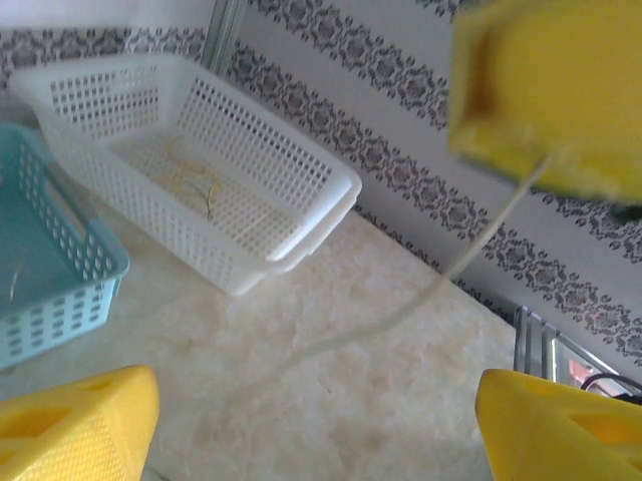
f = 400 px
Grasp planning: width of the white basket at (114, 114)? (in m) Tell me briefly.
Probably around 0.351 m.
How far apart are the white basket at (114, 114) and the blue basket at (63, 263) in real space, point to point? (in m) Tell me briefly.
Just about 0.232 m.
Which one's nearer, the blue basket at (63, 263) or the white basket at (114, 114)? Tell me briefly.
The blue basket, I think.
